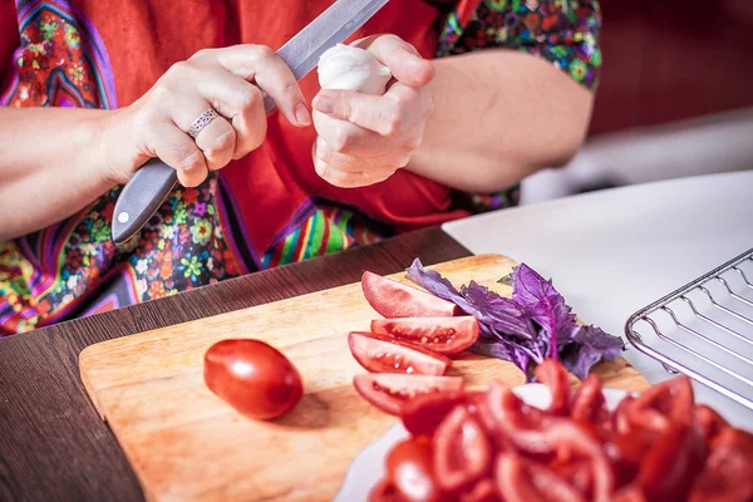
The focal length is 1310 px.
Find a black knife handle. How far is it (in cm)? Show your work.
Location: (148, 193)
Edges: (112, 227), (265, 93)
Size in pixels = √((265 - 112)² + (227 - 93)²) = 203 px
Actual size ≈ 12.5 cm
Distance = focal length × actual size / size in pixels = 1310 × 12.5 / 203 = 80.7 cm
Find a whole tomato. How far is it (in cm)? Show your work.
Location: (252, 378)
Edges: (205, 355), (299, 399)
Size in pixels = √((299 - 205)² + (399 - 355)²) = 104 px
Actual size ≈ 5.8 cm
Distance = focal length × actual size / size in pixels = 1310 × 5.8 / 104 = 73.1 cm
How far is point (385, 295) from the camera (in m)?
0.831
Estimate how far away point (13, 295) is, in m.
0.912
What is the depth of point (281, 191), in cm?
95.7
